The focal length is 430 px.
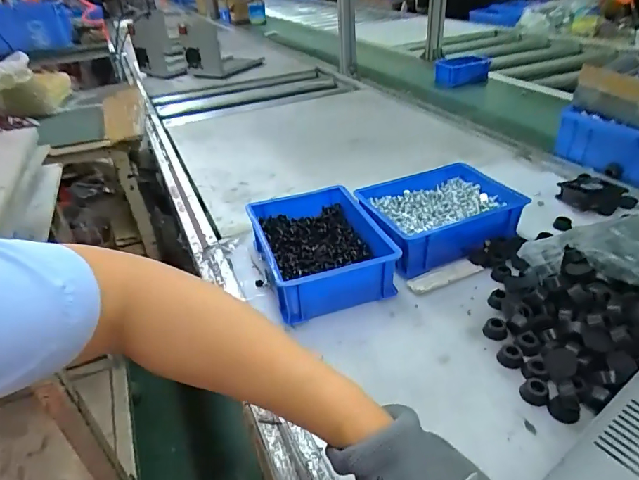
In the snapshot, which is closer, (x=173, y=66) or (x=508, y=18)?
(x=173, y=66)

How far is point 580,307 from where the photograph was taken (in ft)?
1.40

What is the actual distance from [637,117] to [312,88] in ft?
3.22

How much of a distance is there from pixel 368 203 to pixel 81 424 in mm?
602

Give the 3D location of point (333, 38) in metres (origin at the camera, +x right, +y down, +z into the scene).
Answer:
(0.071, -0.997, 2.147)

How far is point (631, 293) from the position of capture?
427 mm

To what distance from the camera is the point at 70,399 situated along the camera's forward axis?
0.69m

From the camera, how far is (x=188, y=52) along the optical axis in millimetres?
1510

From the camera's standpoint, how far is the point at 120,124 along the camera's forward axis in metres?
1.33

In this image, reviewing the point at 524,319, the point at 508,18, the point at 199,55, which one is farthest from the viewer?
the point at 508,18

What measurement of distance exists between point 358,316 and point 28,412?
42.83 inches

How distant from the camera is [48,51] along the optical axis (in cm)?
200.7

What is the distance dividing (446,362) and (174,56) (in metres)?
1.68

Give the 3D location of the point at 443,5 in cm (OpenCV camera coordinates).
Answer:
(47.1, -88.7, 164.6)

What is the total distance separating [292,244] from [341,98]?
0.81 metres

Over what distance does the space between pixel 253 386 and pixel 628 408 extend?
29.7cm

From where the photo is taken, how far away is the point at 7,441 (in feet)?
3.47

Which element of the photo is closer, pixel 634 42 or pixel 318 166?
pixel 318 166

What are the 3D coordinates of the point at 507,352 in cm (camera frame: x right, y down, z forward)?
(18.7, 11.3, 42.1)

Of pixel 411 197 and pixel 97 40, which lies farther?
pixel 97 40

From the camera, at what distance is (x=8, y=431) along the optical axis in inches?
42.28

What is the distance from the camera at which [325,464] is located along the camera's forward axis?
13.59 inches

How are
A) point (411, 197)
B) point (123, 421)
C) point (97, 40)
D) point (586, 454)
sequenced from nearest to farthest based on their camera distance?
point (586, 454), point (411, 197), point (123, 421), point (97, 40)
